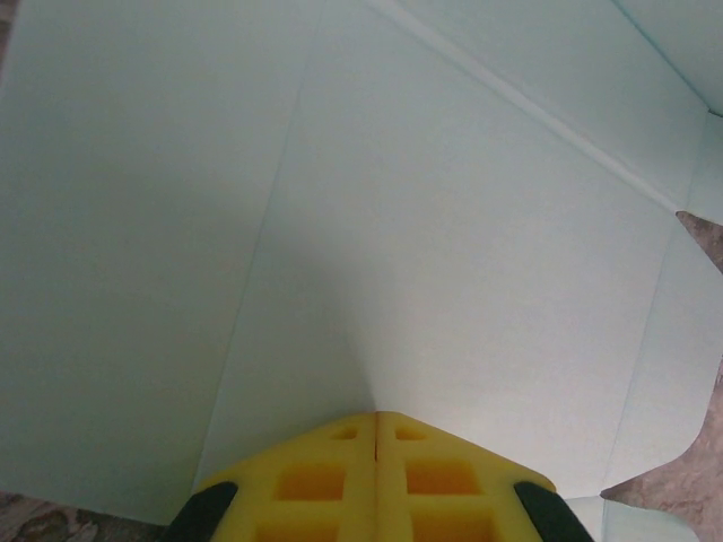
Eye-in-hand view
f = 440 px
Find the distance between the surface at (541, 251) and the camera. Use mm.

Roughly 116 mm from the viewpoint.

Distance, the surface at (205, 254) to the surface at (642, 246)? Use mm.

That's roughly 134 mm.

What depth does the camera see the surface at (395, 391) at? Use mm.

Depth: 96 mm.

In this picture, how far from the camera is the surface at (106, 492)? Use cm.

Close to 6.9 cm.

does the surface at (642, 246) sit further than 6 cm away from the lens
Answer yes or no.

yes

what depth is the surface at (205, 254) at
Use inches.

It's about 2.7 in away.

